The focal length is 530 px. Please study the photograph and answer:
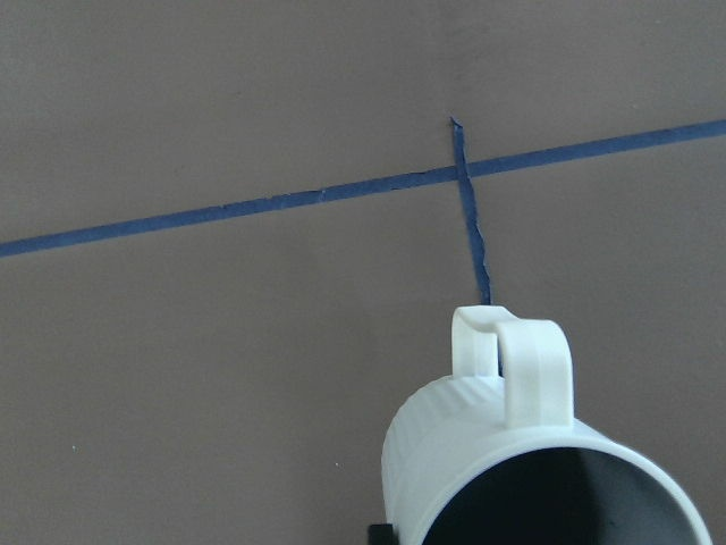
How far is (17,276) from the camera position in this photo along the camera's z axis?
1.211 ft

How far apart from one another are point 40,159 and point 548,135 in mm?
353

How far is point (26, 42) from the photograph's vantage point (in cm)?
38.1

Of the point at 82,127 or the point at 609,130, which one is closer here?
the point at 609,130

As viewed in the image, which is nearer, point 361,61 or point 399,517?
point 399,517

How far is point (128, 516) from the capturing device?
351 millimetres

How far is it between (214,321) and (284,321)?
0.047m

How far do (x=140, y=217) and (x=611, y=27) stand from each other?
34.6 cm

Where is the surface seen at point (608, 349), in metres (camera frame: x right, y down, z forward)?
(0.157, 0.047, 0.338)

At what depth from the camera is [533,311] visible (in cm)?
34.3

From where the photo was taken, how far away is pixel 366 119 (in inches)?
14.18

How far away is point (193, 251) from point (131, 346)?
77 millimetres

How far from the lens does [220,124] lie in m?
0.367

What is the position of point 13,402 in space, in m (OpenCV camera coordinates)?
(-0.242, 0.088, 0.363)

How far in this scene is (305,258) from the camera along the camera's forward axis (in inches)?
14.02

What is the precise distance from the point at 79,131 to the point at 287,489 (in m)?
0.287

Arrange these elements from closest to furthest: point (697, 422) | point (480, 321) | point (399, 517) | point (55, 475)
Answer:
1. point (399, 517)
2. point (480, 321)
3. point (697, 422)
4. point (55, 475)

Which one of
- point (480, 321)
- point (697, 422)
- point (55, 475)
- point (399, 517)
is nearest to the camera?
point (399, 517)

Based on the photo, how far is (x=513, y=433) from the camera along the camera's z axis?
18.2cm

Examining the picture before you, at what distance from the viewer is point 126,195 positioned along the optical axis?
0.368 metres

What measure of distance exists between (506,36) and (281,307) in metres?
0.238

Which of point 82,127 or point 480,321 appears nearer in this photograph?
point 480,321

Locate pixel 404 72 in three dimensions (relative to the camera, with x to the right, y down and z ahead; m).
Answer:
(0.028, -0.139, 0.361)
